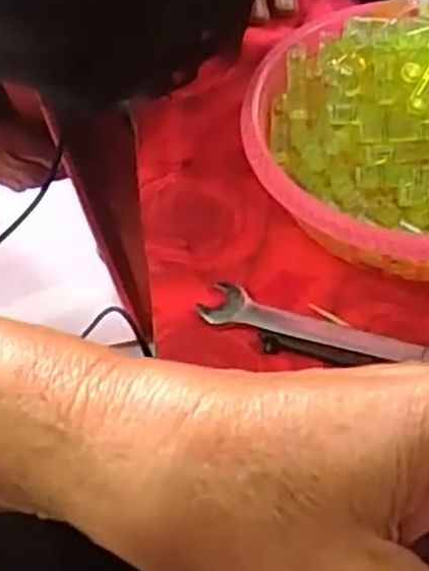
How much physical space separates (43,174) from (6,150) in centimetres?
3.6

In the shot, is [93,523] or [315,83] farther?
[315,83]

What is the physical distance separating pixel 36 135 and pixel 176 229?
34.6 centimetres

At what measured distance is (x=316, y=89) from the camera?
366 mm

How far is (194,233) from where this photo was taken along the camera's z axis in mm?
368

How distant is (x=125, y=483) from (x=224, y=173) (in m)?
0.249

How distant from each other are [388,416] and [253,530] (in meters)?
0.037

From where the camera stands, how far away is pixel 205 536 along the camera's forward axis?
0.505 feet

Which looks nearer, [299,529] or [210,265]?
[299,529]

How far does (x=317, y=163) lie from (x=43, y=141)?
0.395 metres

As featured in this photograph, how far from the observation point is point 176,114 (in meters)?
0.421

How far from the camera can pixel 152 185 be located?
38.5 centimetres

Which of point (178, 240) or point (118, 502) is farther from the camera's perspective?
point (178, 240)

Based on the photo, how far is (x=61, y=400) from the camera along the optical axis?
174mm

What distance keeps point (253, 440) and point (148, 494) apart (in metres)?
0.024

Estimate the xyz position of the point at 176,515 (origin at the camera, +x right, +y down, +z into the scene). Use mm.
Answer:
(-7, 47, 156)

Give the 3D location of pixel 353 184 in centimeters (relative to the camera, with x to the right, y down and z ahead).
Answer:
(6.4, -4.6, 34.0)

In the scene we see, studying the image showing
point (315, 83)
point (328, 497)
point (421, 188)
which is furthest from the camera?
point (315, 83)

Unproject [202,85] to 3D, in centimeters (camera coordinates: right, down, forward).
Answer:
(-0.6, -11.3, 42.7)

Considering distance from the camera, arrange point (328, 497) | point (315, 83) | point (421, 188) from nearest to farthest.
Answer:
point (328, 497), point (421, 188), point (315, 83)

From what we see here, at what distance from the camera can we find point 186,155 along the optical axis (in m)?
0.401

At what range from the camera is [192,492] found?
0.513 feet

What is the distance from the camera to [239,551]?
0.503 feet
